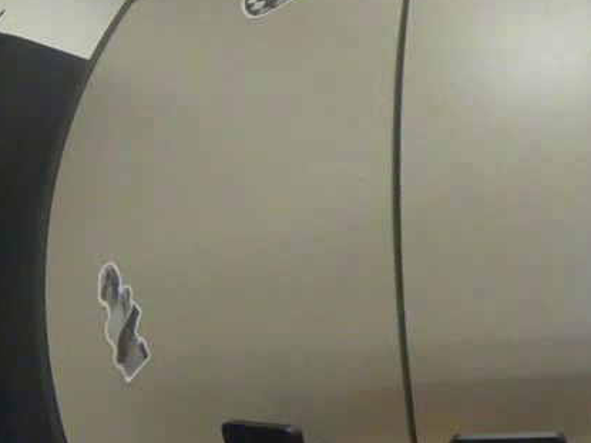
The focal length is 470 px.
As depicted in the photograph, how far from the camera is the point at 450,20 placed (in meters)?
0.160

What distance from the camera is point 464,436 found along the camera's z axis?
0.299 ft

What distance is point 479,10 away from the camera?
155 mm

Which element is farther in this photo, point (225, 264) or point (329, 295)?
point (225, 264)

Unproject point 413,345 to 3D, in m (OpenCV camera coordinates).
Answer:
(0.037, 0.045, 0.137)

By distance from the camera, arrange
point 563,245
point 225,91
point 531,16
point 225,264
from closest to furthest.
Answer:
1. point 563,245
2. point 531,16
3. point 225,264
4. point 225,91

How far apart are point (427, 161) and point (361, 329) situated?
0.221 ft

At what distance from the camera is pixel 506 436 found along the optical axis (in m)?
0.085

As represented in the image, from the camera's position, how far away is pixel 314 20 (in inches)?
7.89

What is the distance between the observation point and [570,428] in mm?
102

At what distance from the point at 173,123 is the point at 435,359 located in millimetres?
188

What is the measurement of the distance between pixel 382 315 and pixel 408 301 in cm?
1.1

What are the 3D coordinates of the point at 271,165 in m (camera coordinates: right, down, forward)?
(-0.011, -0.025, 0.186)

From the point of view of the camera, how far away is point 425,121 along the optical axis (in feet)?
0.501

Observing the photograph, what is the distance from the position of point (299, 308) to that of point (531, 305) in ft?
0.269

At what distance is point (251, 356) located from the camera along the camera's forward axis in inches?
6.80

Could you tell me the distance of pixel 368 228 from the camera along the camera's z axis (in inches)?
6.08

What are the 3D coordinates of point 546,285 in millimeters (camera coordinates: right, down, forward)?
(73, 20, 117)

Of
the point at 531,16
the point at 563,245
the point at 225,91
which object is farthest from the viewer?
the point at 225,91

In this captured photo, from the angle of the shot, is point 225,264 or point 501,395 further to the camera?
point 225,264

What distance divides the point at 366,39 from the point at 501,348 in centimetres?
14.8

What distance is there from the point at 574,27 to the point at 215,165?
15.6 centimetres

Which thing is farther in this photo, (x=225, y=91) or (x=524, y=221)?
(x=225, y=91)
